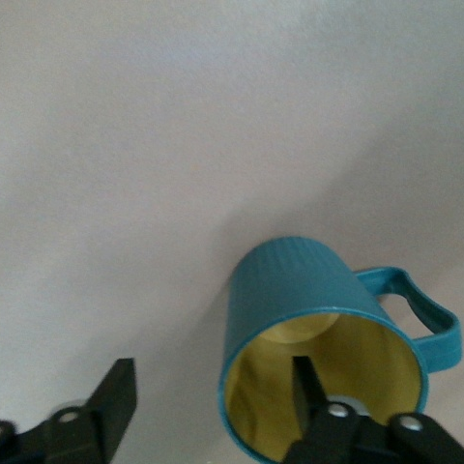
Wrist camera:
1. Quick one: gripper-relative move to the cup at (298, 304), all three components?
[A] right by 3.4 centimeters / down by 3.3 centimeters / back by 1.2 centimeters [B] left by 3.4 centimeters / down by 3.3 centimeters / back by 1.2 centimeters [C] right by 3.4 centimeters / up by 3.3 centimeters / back by 1.2 centimeters [D] left by 3.4 centimeters / up by 3.3 centimeters / back by 1.2 centimeters
C
2. Am I supposed to move up or down in my camera frame to point at the handle at (442, 347)?
[A] down [B] up
B
3. Checking alignment with the handle at (442, 347): does the arm go left or right?
[A] right [B] left
A
